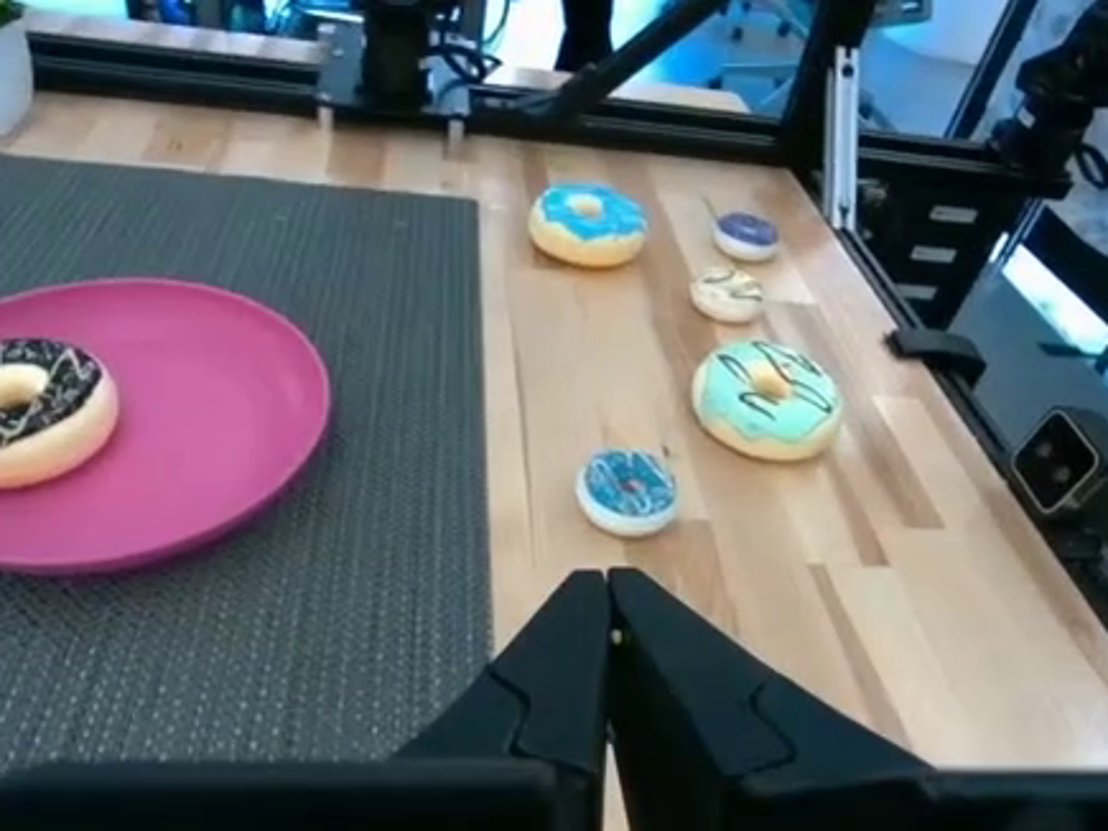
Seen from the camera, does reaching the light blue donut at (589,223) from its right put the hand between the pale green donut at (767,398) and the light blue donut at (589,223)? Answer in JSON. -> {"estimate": "yes"}
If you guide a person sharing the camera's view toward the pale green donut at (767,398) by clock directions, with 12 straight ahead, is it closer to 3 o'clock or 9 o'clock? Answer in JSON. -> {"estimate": "3 o'clock"}
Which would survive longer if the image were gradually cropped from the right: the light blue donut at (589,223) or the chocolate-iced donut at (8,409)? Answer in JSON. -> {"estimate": "the chocolate-iced donut"}
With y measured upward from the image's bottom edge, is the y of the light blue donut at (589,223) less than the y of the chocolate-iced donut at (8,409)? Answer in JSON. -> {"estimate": "no"}
